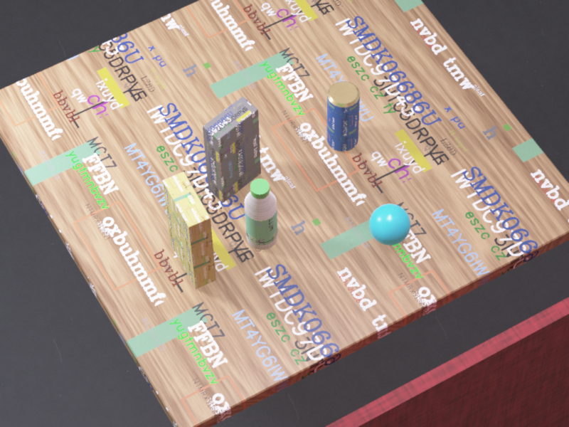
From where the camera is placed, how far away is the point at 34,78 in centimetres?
303.5

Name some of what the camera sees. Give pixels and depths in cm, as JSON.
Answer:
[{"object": "box", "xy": [189, 230], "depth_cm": 265.1}, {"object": "can", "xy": [343, 116], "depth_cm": 285.1}]

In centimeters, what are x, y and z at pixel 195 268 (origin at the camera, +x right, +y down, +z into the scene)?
(-14.0, 8.7, 274.8)

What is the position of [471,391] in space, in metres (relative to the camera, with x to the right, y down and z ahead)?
(0.239, 0.228, 2.237)

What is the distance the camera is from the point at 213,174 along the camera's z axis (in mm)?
2842

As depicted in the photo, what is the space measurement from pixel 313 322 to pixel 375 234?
0.18 metres

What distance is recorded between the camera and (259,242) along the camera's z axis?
2.82 meters

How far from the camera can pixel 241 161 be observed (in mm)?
2841

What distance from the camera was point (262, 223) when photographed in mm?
2770

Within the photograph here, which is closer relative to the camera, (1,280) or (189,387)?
(189,387)

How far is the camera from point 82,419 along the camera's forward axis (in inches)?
136.32

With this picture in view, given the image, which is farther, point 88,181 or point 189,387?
point 88,181

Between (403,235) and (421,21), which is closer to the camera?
(403,235)

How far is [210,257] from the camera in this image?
2.74m

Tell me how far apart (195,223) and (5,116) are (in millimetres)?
519

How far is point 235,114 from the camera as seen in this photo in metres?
2.76

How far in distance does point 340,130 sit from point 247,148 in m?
0.17

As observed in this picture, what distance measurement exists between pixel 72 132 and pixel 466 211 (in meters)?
0.68
